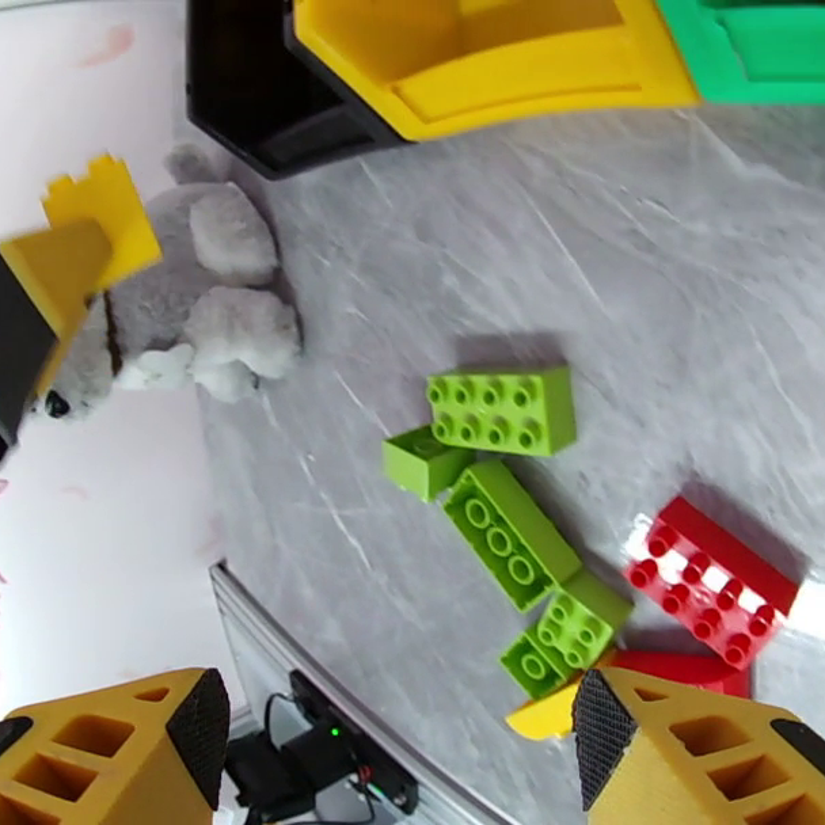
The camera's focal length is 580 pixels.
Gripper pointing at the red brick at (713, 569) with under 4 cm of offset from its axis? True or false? False
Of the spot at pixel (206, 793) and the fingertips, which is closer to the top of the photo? The fingertips
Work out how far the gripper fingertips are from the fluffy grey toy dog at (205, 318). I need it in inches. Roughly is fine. 12 in
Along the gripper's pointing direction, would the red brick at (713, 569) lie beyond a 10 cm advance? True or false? False
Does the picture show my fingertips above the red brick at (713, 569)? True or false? False
